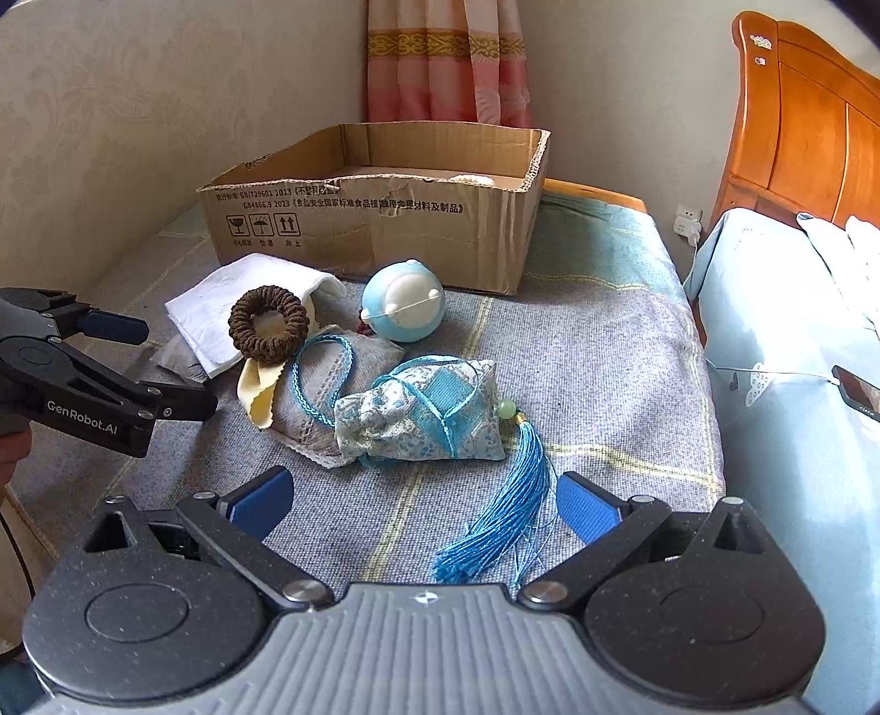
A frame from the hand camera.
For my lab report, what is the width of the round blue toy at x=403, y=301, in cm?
Roughly 4.5cm.
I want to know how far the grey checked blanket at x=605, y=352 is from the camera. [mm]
Roughly 229mm.
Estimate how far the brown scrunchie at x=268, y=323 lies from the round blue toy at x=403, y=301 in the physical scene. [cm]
Roughly 7.4cm.
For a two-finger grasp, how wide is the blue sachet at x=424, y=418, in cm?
Roughly 4.7cm.
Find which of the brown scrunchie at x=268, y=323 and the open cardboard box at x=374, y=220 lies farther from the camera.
The open cardboard box.
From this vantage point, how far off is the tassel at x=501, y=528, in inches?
Roughly 6.0in.
